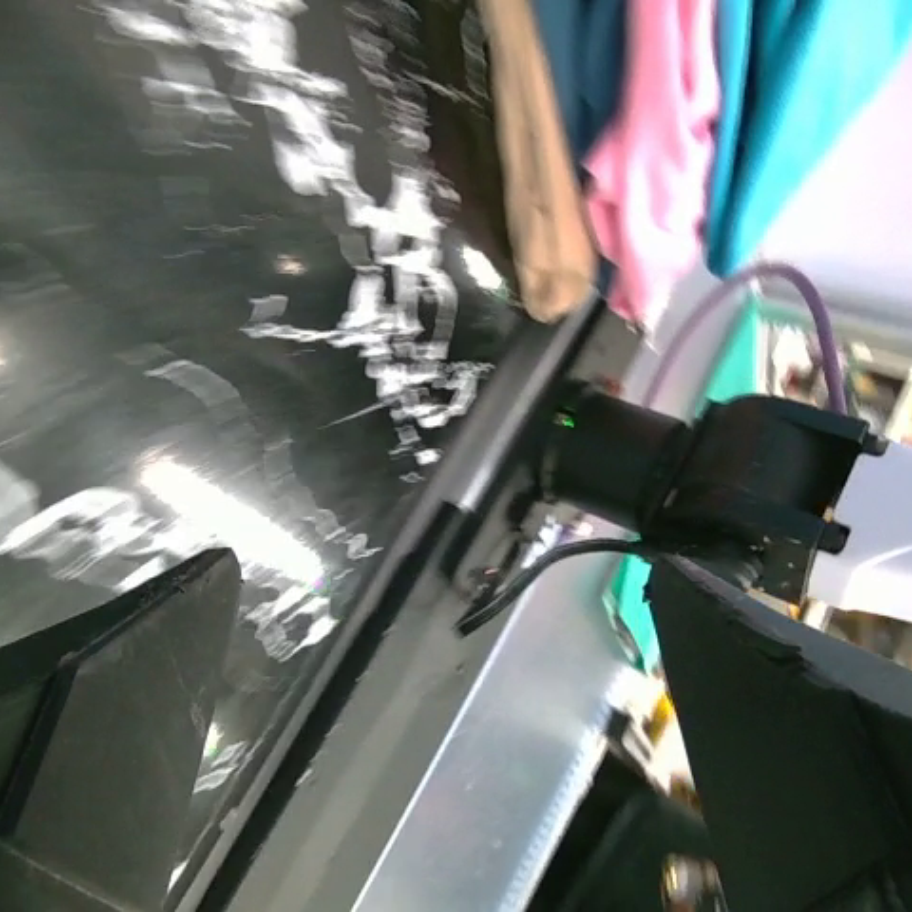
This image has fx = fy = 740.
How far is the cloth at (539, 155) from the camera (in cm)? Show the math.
Real size ≈ 2.6 cm
Edges: (503, 162), (568, 151)
Size in the image = √((568 − 503)² + (162 − 151)²) = 66 px
Distance = focal length × real size ÷ size in the image = 740 × 2.6 ÷ 66 = 29.2 cm
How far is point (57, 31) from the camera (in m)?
0.147
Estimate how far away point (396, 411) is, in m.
0.288
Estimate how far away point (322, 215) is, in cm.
22.2
